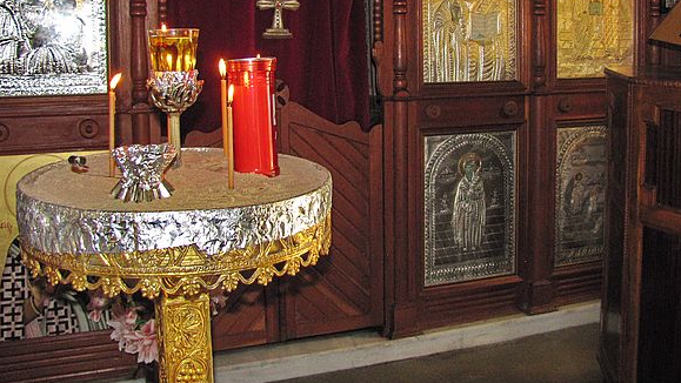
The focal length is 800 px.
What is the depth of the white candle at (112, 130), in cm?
229.3
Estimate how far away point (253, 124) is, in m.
2.281
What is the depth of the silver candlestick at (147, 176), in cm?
199.0
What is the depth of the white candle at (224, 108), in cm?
227.1
